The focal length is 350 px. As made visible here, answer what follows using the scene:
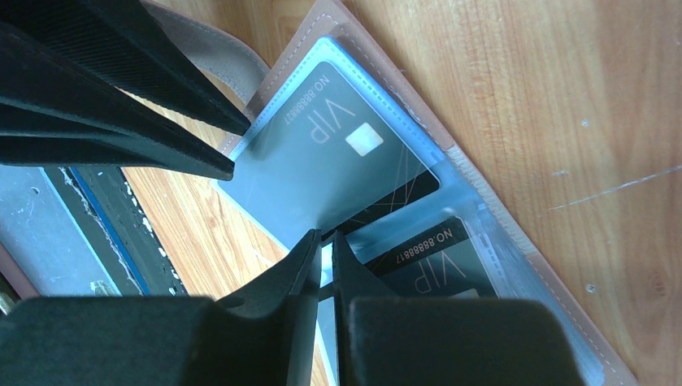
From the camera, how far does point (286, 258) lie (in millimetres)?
108

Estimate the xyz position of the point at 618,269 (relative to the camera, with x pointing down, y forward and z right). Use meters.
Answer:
(0.022, 0.101, 0.080)

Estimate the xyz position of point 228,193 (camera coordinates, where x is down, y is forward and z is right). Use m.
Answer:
(0.000, 0.156, -0.050)

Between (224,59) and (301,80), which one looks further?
(224,59)

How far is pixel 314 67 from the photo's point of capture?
0.341 ft

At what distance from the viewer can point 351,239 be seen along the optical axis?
5.49 inches

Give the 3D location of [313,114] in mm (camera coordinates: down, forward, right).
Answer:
(-25, 114, -9)

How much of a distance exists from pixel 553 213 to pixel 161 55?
4.89 inches

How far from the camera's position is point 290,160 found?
0.428ft

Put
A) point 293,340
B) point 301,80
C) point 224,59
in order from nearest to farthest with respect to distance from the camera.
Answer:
point 293,340 → point 301,80 → point 224,59

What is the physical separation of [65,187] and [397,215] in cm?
29.6

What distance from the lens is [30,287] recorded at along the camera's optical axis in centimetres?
52.4

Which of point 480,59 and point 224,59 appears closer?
point 480,59

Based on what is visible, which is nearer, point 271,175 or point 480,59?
point 480,59

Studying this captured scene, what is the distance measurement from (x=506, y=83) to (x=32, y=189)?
417 millimetres

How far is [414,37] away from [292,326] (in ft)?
0.282

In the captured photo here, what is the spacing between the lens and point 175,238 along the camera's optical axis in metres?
0.234

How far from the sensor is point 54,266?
1.374 feet

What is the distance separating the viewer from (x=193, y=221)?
0.212 meters

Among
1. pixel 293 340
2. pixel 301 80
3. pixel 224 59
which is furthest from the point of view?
pixel 224 59

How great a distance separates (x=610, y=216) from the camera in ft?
0.315

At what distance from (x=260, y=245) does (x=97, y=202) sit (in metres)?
0.174

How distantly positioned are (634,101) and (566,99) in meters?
0.014
